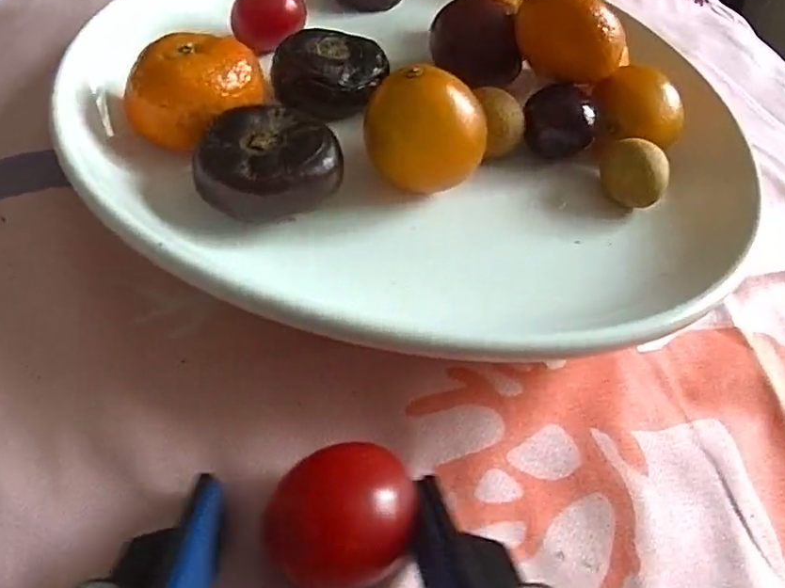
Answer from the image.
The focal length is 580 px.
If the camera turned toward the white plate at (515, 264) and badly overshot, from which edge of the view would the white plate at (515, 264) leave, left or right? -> Left
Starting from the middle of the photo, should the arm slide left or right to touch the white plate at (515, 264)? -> Right
